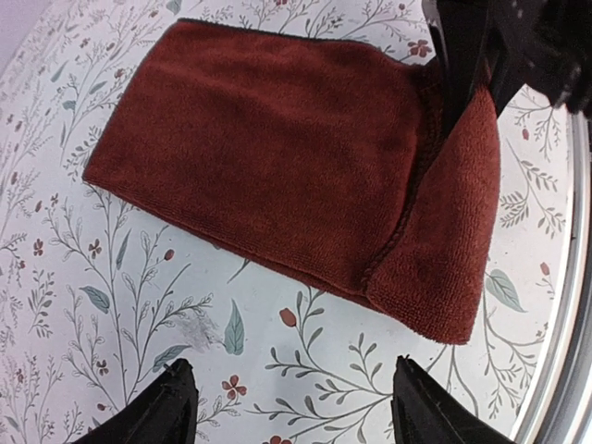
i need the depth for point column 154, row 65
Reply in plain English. The estimated depth of point column 154, row 65 from the camera is 21.1 cm.
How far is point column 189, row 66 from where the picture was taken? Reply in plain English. Looking through the camera, point column 189, row 66 is about 20.5 cm away.
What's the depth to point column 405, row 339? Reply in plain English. Point column 405, row 339 appears at a camera distance of 15.3 cm.
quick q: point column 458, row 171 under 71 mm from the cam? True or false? False
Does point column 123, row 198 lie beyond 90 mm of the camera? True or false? True
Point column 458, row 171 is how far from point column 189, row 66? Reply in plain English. Straight-line distance, point column 189, row 66 to point column 458, row 171: 19.2 cm.
